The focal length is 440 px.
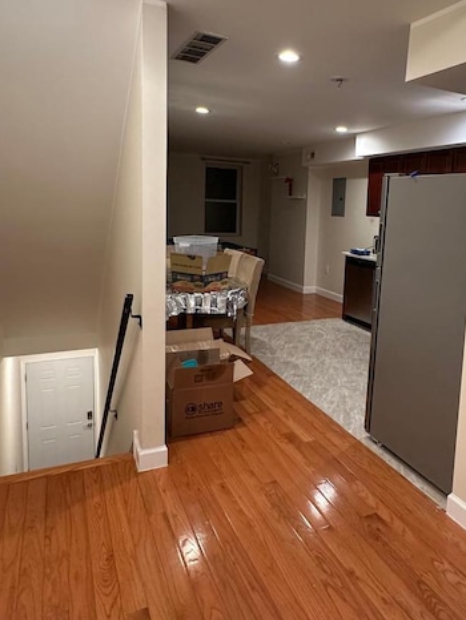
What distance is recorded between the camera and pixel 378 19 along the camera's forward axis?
201 centimetres

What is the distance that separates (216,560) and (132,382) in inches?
50.6

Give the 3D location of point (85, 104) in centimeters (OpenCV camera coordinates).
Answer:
(-81, -118, 258)

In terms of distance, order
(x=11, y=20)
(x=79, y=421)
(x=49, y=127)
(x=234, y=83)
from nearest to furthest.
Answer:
1. (x=11, y=20)
2. (x=49, y=127)
3. (x=234, y=83)
4. (x=79, y=421)

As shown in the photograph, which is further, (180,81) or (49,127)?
(180,81)

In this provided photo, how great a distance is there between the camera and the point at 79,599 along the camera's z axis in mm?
1810

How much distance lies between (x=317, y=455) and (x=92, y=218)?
7.58 ft

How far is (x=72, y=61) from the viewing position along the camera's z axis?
91.8 inches

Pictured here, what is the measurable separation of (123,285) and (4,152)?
103cm

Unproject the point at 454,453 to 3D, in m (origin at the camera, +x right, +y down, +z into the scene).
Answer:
(1.09, 0.69, 2.10)

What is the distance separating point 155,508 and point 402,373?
4.72 feet

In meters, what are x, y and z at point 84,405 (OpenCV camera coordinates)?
(-1.61, 1.02, 5.53)

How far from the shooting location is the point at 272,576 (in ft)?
6.03

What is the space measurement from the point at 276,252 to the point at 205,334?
507 centimetres

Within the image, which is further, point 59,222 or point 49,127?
point 59,222

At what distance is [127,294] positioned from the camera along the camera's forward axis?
2777 mm

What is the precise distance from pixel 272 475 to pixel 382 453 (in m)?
0.71

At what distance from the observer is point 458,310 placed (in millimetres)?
2024

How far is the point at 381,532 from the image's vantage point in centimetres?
203

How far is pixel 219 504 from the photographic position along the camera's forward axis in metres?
2.28

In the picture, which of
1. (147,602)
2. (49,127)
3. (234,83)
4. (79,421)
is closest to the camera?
(147,602)

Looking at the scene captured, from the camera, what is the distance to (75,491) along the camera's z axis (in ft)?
8.04

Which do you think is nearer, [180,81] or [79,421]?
[180,81]
